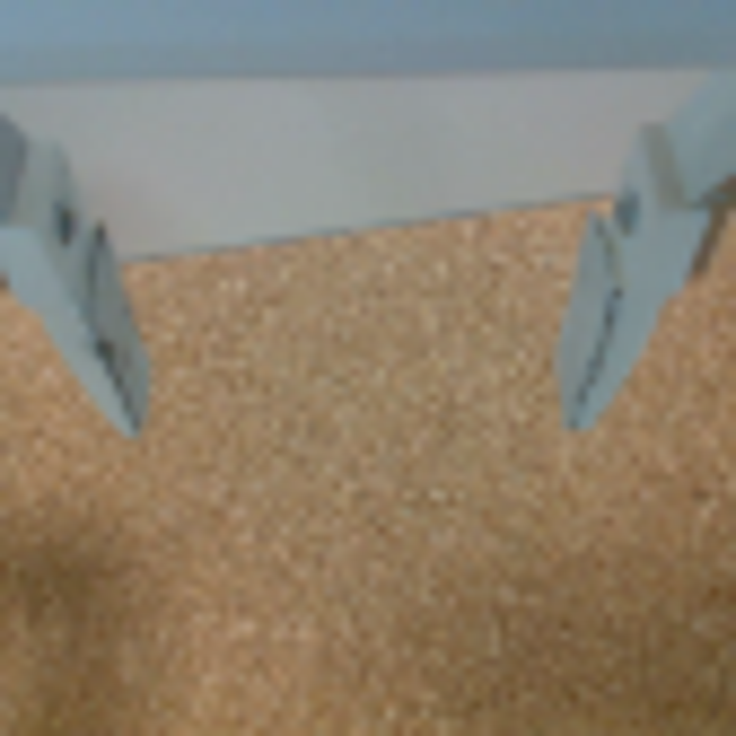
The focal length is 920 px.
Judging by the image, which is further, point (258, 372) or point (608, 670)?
point (258, 372)

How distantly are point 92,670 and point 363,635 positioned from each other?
3.44 inches

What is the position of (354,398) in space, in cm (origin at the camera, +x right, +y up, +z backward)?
(-0.8, -1.1, -34.4)

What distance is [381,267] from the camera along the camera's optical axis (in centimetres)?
37.7

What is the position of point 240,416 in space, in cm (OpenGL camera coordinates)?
(-5.1, -1.8, -34.5)

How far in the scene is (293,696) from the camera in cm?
28.4

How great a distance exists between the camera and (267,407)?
34.6 cm

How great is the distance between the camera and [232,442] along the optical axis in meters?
0.338

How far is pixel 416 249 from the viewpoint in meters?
0.381

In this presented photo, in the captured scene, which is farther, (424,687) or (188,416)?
(188,416)

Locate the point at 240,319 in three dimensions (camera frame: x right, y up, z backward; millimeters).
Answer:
(-54, 20, -367)

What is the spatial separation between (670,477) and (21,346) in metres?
0.254

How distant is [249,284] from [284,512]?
104 mm

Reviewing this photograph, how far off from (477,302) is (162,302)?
128 millimetres

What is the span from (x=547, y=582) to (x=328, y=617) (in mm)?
71

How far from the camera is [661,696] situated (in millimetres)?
272

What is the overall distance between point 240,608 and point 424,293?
0.468 ft

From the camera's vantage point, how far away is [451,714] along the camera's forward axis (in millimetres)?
278

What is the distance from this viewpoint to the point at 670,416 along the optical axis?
32.8 centimetres

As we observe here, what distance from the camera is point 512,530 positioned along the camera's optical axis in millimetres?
307

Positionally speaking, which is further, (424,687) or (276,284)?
(276,284)
